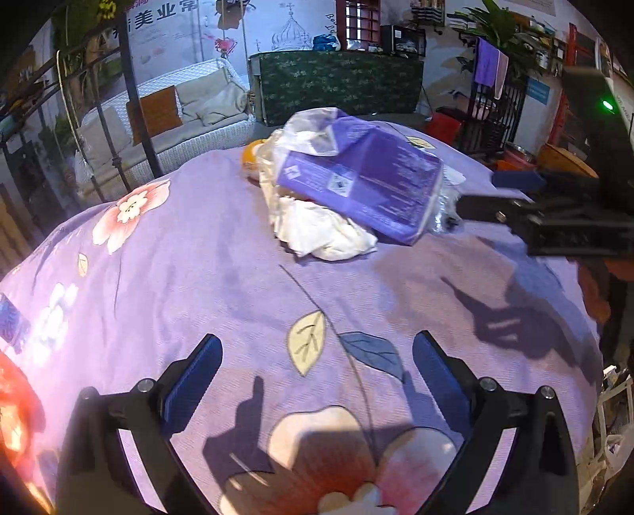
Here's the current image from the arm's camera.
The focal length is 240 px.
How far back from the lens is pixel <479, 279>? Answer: ~20.5 centimeters.
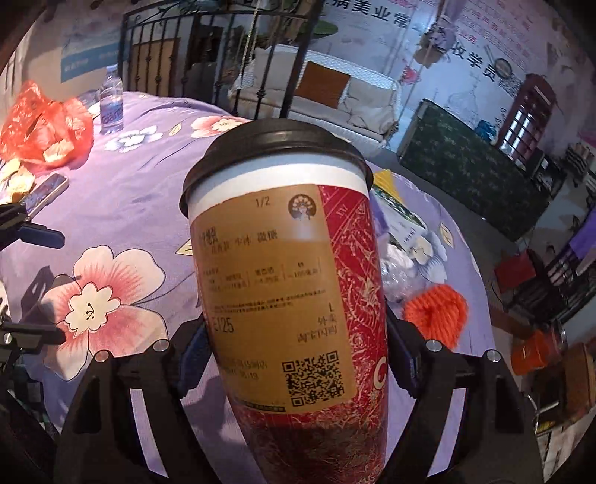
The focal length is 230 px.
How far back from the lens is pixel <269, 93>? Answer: ~151.3 centimeters.
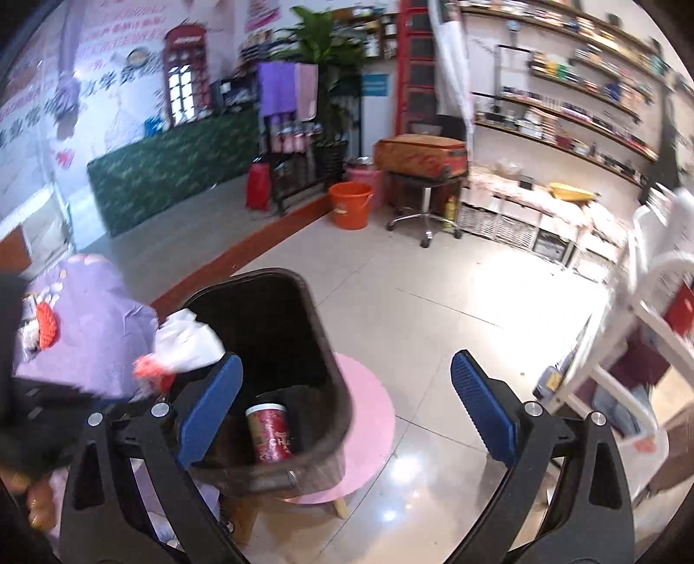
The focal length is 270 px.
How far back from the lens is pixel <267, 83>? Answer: ~110.1 centimeters.
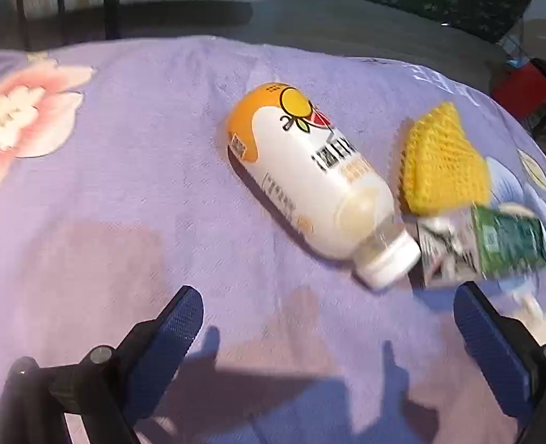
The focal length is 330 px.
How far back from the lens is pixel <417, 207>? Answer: ~21.1 centimeters.
